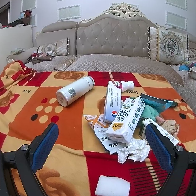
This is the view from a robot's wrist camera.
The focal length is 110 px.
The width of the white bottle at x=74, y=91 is 6 centimetres.
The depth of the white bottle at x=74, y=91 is 39 centimetres.
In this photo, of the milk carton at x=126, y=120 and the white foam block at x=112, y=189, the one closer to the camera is the white foam block.
